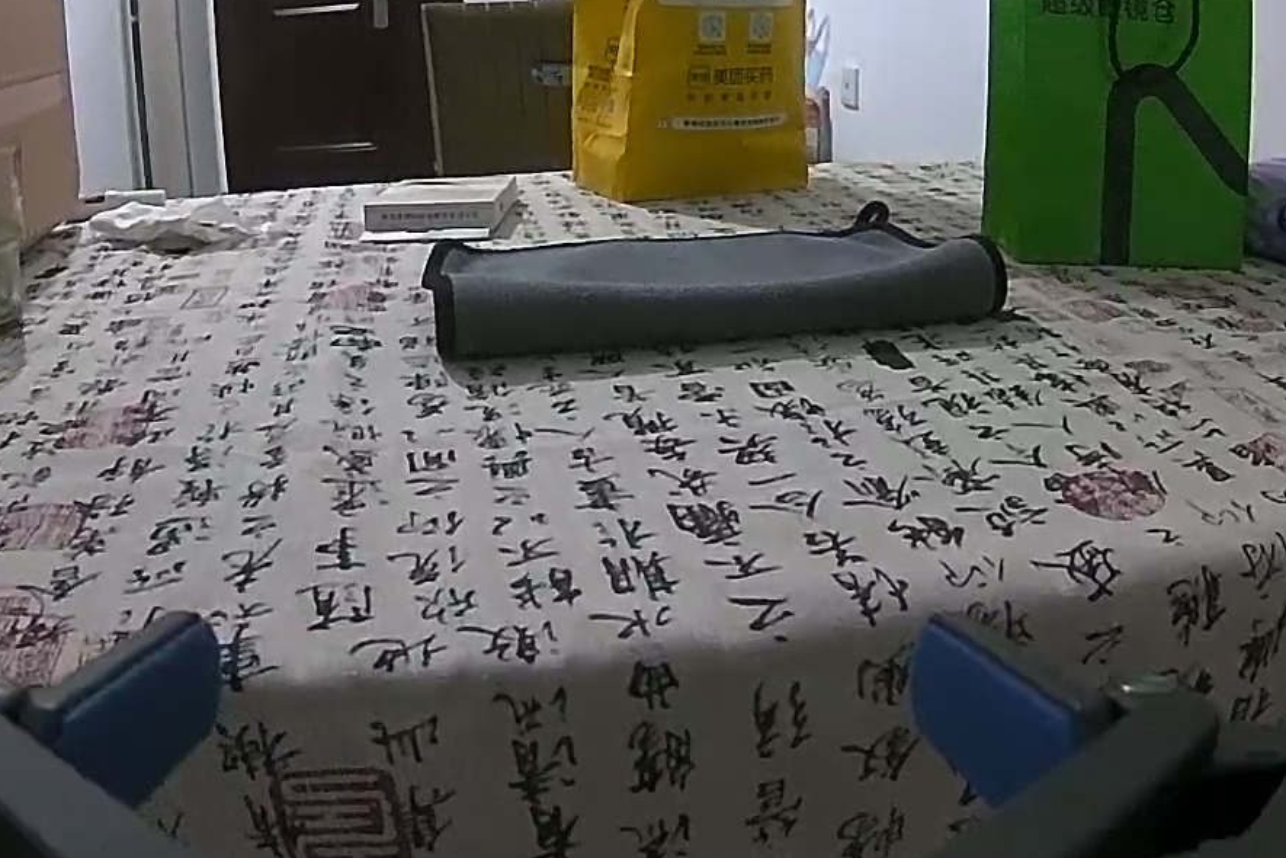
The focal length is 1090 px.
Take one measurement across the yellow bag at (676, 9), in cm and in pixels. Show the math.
Physical size ≈ 19.1 cm
Endpoints: (576, 10), (805, 9)
Apparent size = sqrt((805 - 576)^2 + (10 - 9)^2) = 229 px
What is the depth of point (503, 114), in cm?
154.3
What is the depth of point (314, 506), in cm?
35.6
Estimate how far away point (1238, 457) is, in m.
0.36
